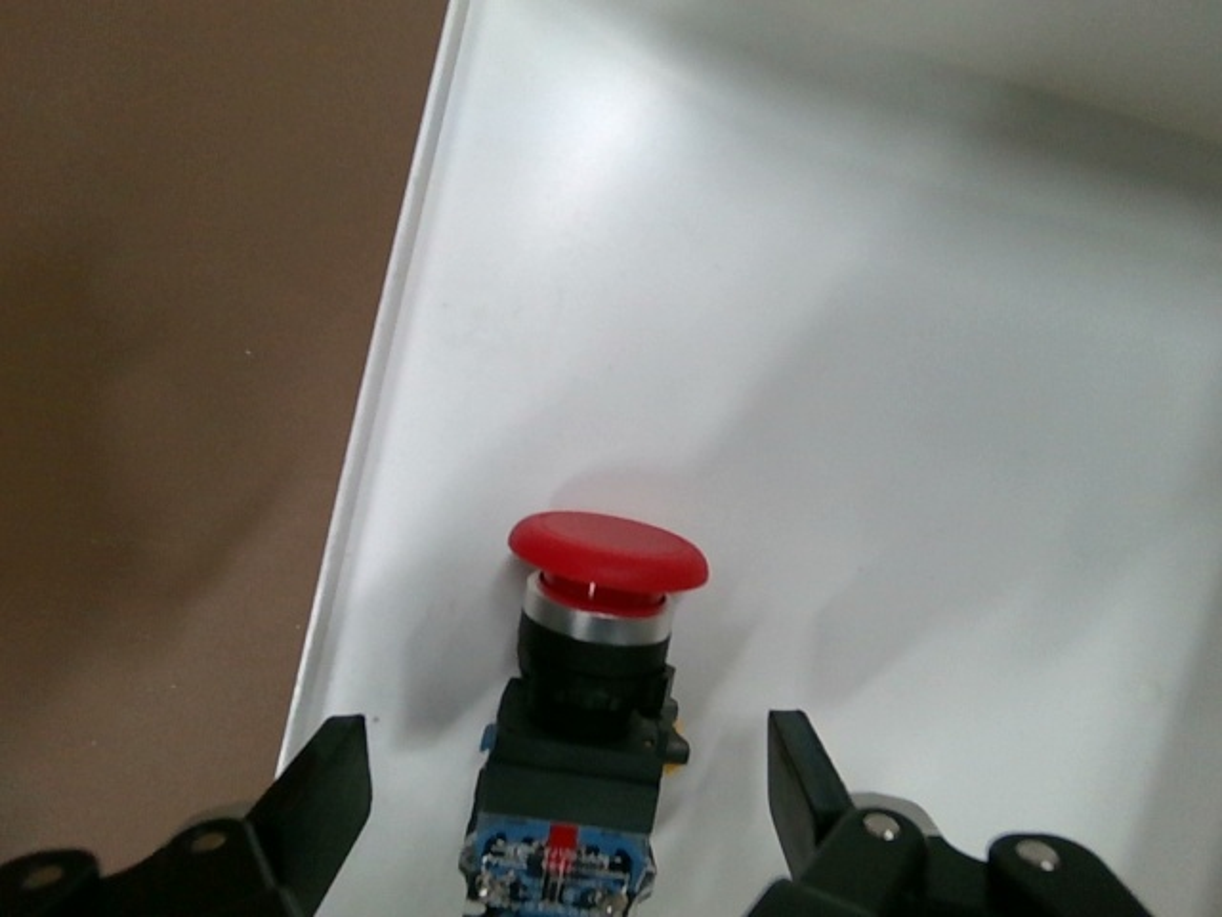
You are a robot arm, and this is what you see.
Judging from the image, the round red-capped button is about 3.7 centimeters long.
